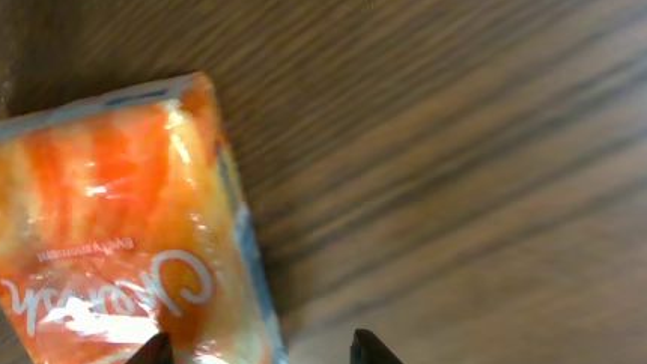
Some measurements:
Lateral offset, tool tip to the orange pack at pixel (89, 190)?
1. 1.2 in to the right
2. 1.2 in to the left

2

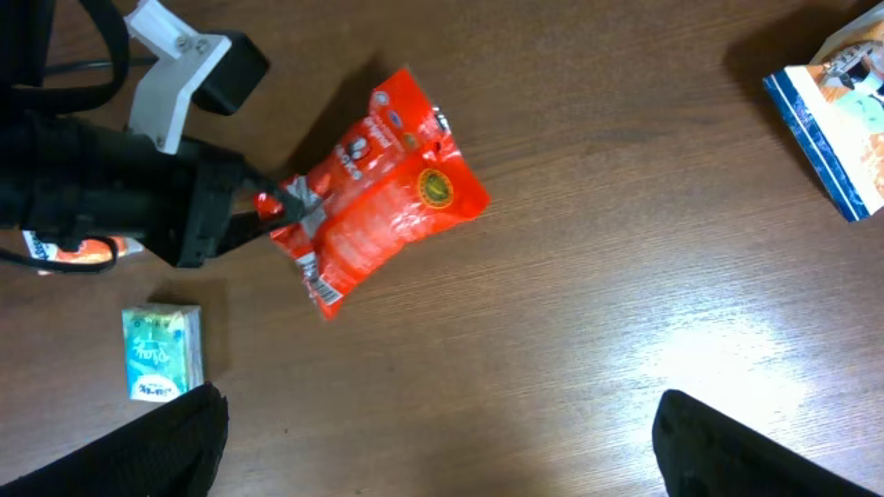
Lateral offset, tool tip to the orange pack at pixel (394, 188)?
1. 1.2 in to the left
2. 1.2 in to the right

1

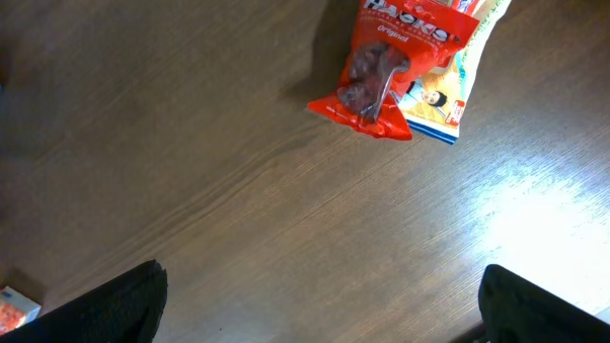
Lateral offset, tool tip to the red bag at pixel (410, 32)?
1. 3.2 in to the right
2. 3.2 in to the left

1

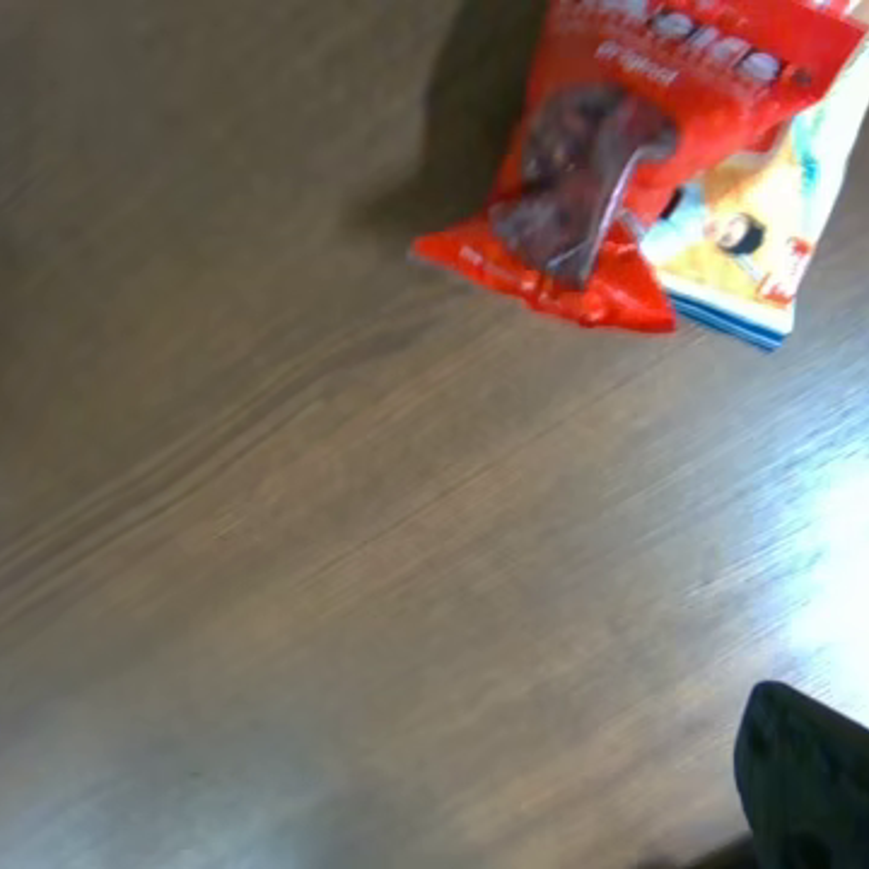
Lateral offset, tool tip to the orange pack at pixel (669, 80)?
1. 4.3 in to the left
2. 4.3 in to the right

2

